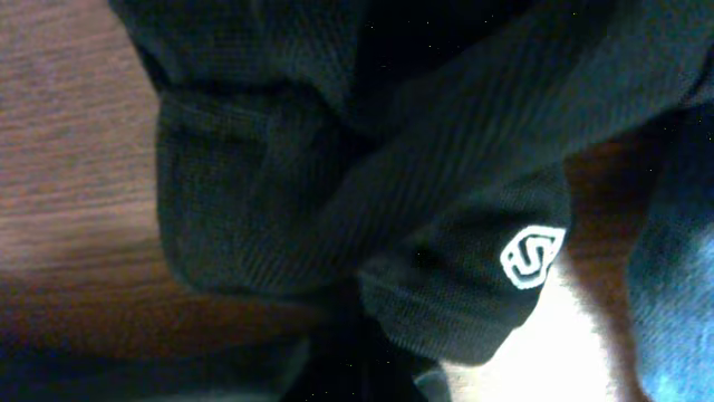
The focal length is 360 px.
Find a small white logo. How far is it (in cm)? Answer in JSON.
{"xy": [529, 255], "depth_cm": 8.7}
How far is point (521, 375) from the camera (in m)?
0.112
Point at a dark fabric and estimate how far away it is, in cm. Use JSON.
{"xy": [671, 269], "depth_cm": 7.1}
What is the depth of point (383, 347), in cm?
7.1
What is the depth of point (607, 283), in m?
0.100
